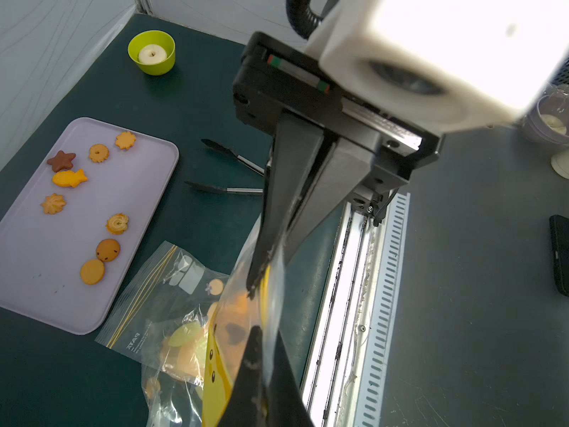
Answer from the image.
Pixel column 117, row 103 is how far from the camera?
Maybe 54.1 cm.
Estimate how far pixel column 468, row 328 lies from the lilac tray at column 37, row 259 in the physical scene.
I get 80.9 cm.
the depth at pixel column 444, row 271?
50.7 cm.
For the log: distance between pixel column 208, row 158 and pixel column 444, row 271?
approx 53.3 cm
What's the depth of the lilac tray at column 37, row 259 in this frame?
The lilac tray at column 37, row 259 sits about 41.1 cm away.
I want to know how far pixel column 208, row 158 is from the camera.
Approximately 52.3 cm.
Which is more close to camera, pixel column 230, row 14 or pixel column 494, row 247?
The closer one is pixel column 494, row 247.
